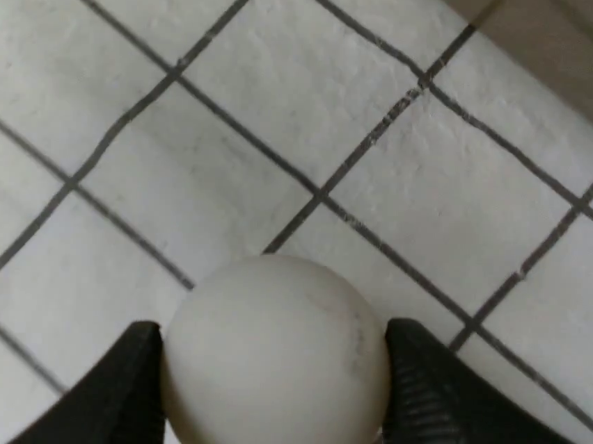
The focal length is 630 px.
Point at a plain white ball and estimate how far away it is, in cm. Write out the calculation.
Location: (275, 366)
Edge pixels: (163, 349), (385, 349)
Size in the image = 385 - 163 = 222 px
Real size ≈ 3.8 cm
Distance from the camera = focal length * real size / size in the image = 630 * 3.8 / 222 = 10.8 cm
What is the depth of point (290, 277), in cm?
11.2
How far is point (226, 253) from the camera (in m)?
0.152
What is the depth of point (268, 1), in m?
0.160
